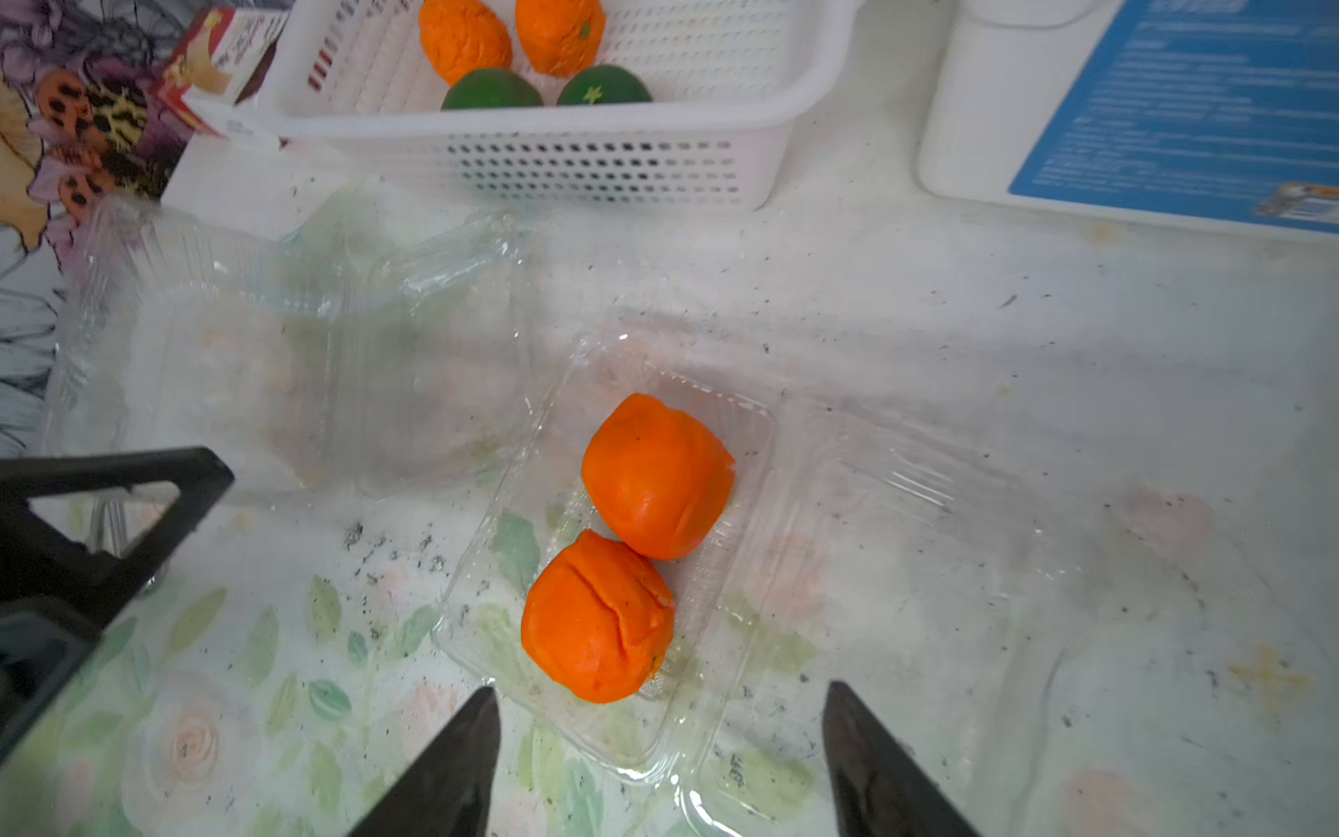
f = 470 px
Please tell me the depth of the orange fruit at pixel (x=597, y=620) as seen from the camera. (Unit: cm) 21.2 centimeters.
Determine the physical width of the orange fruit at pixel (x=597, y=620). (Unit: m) 0.069 meters.
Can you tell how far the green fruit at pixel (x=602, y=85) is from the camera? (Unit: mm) 291 millimeters.
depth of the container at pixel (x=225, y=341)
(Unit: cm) 39.4 centimeters.
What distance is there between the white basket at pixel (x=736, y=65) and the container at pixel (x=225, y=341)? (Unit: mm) 461 millimeters.
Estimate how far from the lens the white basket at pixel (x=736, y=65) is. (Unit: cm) 34.5 centimeters.
